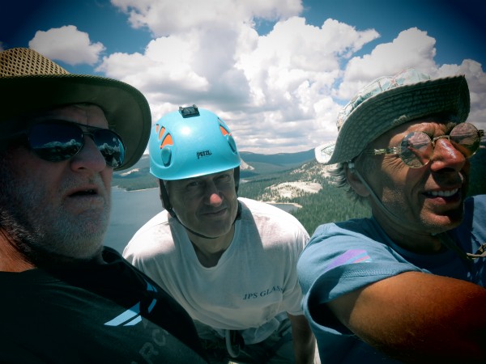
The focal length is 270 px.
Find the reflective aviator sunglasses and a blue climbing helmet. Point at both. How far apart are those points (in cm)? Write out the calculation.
Reflective aviator sunglasses: at (426, 145), depth ≈ 37.3 cm
Blue climbing helmet: at (191, 147), depth ≈ 64.2 cm
Gap in the image plane ≈ 37.8 cm
Depth gap = 64.2 - 37.3 = 26.9 cm
Distance = √(gap in the image plane² + depth gap²) = √(37.8² + 26.9²) = 46.4 cm
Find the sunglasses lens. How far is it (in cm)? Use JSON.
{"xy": [55, 141], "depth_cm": 35.1}
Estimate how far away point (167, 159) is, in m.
0.647
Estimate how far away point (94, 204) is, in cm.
37.7
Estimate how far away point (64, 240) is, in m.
0.341
